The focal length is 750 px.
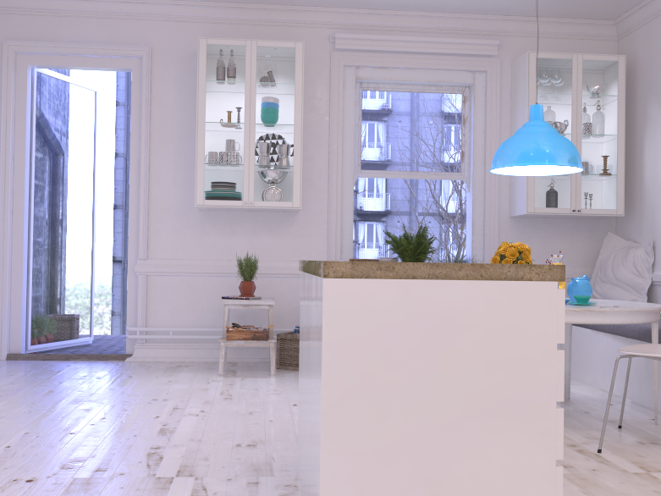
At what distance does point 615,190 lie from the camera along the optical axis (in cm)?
608

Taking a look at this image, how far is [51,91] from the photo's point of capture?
6.49m

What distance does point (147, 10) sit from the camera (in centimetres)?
612

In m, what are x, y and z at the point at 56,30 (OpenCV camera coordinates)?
(-2.22, -1.76, 6.06)

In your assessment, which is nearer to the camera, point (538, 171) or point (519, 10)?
point (538, 171)

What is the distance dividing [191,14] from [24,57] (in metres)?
1.40

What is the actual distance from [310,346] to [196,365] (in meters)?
3.68

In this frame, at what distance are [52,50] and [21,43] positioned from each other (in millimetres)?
239

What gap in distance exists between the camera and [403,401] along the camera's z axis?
1.98 metres

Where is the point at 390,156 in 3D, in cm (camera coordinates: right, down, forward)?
(52, -79, 646)

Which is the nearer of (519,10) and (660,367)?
(660,367)

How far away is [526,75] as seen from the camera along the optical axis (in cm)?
606

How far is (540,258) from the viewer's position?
21.1ft

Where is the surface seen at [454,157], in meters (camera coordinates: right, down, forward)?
(1.08, -0.79, 6.52)

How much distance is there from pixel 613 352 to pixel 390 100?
2824 millimetres

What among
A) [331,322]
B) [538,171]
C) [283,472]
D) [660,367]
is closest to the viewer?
[331,322]

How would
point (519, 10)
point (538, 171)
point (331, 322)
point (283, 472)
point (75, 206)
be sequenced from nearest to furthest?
point (331, 322) < point (283, 472) < point (538, 171) < point (519, 10) < point (75, 206)

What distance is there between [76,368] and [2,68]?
246 cm

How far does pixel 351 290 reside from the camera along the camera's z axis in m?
1.97

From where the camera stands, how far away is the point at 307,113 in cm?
625

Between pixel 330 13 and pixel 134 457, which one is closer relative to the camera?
pixel 134 457

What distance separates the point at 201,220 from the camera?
615 cm

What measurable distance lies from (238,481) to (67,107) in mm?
4831
